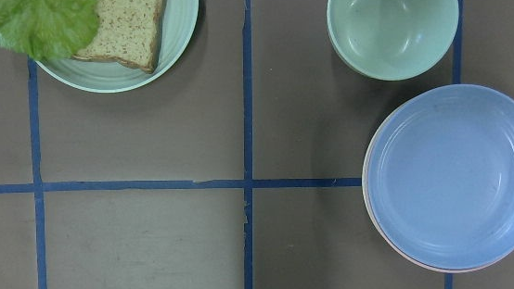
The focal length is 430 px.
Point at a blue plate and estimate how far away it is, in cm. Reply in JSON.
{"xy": [448, 169], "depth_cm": 50.3}
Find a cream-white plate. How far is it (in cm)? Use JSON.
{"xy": [93, 77], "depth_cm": 47.9}
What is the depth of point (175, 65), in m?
0.491
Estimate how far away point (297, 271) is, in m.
0.514
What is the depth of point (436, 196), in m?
0.505
